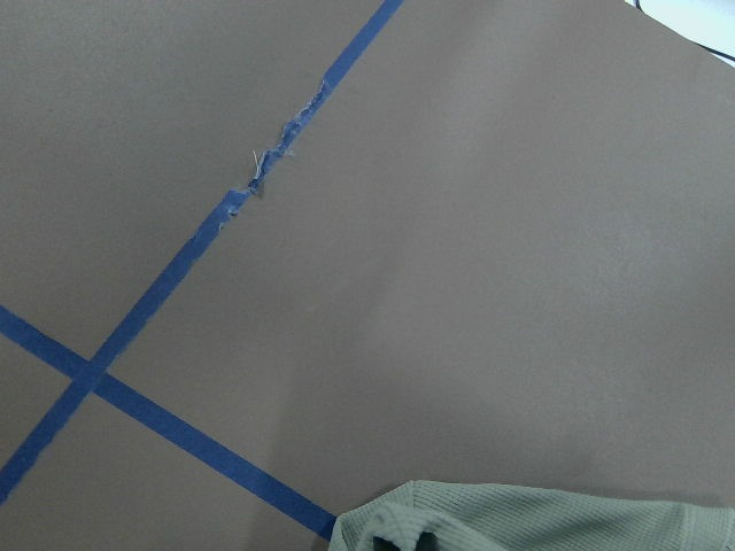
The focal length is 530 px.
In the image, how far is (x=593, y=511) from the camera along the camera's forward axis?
0.842 feet

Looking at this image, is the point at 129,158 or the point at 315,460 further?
the point at 129,158

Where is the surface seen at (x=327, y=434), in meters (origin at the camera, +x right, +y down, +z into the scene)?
(-0.019, 0.073, 0.249)

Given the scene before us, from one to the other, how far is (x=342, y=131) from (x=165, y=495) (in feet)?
0.675

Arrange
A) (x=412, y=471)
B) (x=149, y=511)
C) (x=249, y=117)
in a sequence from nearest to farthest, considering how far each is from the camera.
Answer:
1. (x=149, y=511)
2. (x=412, y=471)
3. (x=249, y=117)

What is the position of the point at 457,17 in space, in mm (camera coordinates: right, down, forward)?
(59, -171, 349)

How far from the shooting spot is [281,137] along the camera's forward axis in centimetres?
29.7

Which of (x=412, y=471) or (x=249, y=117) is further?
(x=249, y=117)

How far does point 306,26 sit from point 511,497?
28.7cm

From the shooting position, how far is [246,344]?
255mm

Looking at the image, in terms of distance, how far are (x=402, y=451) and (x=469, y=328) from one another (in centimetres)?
7.1

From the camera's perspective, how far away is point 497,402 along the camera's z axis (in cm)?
26.9

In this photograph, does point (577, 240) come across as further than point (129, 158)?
Yes

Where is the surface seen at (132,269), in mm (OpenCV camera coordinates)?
(-114, -5, 258)

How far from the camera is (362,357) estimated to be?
264 mm

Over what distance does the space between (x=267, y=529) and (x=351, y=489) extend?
4.0 centimetres

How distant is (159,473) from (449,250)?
0.178 metres

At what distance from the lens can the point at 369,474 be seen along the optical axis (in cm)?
24.6

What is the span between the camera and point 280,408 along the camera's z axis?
0.249 m

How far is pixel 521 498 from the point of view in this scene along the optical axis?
254mm

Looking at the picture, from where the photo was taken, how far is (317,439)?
0.812 feet

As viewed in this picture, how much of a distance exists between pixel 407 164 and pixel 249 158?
0.288 feet

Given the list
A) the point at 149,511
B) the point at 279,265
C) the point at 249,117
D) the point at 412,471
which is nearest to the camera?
the point at 149,511
